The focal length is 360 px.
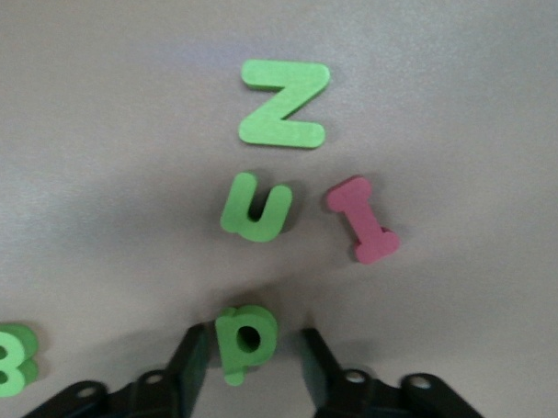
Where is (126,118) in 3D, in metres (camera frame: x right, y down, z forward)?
(-0.059, -0.035, 0.137)

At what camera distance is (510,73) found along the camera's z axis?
128 mm

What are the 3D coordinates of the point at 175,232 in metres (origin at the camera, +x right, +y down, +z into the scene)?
(-0.042, 0.010, 0.145)

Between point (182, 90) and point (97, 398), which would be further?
point (182, 90)

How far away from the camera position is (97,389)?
4.30 inches

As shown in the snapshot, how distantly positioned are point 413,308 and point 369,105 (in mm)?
84

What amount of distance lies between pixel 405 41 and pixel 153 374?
0.481 ft

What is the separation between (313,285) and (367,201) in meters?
0.042

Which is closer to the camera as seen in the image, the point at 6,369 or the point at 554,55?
the point at 554,55

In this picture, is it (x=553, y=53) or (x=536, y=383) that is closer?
(x=553, y=53)

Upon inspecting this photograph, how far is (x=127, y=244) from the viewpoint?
0.147m

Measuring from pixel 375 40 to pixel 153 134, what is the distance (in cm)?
9.0

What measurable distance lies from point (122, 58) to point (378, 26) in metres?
0.095

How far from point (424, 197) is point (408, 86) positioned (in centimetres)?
4.2

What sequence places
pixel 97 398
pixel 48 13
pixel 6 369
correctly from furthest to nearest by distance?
1. pixel 6 369
2. pixel 48 13
3. pixel 97 398

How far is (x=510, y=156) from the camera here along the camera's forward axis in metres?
0.134

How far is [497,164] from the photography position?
0.441 feet

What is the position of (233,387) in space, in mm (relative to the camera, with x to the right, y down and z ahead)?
(-20, 80, 158)

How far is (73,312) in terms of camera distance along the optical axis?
0.154m

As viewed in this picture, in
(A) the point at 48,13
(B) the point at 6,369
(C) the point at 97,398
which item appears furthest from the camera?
(B) the point at 6,369

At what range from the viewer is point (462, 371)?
0.495 feet

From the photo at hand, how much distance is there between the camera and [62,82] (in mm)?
136

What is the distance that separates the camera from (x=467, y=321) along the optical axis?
0.482 feet
